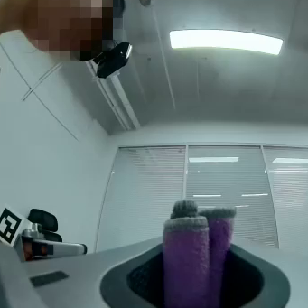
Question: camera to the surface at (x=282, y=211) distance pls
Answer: 3.3ft

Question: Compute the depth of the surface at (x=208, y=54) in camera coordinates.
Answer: 6.1ft

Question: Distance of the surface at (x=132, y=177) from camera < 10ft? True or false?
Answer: true

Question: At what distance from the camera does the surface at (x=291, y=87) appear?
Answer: 5.3ft

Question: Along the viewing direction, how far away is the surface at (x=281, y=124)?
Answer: 5.3ft

